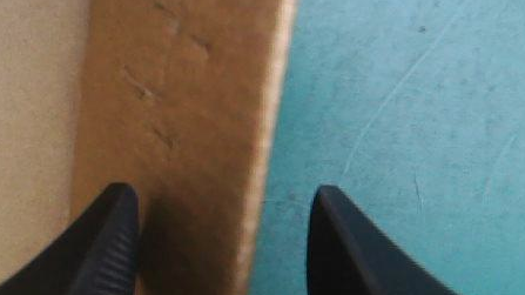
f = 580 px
### Say whether the arm needs to shift left or right to align with the teal-green cover at (438,89).
right

### How far does the camera sit from the teal-green cover at (438,89) in millimetres?
192

